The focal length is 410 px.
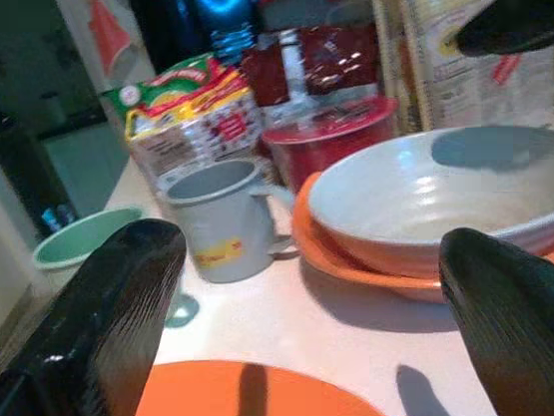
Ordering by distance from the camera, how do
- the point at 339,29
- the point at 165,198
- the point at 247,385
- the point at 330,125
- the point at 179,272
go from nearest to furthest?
the point at 179,272 → the point at 247,385 → the point at 165,198 → the point at 330,125 → the point at 339,29

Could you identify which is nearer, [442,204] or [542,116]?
[442,204]

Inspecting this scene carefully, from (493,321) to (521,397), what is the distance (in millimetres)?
13

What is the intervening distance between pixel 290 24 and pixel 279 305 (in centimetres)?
36.4

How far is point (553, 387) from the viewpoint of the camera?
62mm

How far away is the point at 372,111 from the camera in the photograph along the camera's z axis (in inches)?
14.30

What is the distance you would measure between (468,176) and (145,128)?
316 millimetres

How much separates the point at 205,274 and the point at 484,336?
0.275 m

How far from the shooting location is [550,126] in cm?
42.3

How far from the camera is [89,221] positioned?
321 millimetres

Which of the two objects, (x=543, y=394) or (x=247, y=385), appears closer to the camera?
(x=543, y=394)

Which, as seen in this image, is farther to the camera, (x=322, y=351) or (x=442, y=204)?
(x=442, y=204)

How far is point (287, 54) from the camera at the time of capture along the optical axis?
42.5 cm

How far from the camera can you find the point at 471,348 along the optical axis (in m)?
0.087

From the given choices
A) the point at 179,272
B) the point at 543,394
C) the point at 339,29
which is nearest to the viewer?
the point at 543,394

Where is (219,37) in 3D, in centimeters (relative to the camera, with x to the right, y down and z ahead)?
(-7.8, -22.9, 54.1)

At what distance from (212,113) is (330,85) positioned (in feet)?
0.428

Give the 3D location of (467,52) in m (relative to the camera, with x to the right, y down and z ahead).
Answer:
(0.106, -0.087, 0.225)

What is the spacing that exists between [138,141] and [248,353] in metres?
0.262

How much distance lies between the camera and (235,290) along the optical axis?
0.315 meters

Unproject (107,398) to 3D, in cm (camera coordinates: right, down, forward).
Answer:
(-2.7, 3.1, 6.5)

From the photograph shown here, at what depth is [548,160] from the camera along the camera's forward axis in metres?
0.248

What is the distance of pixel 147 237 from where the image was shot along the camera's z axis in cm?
8.5
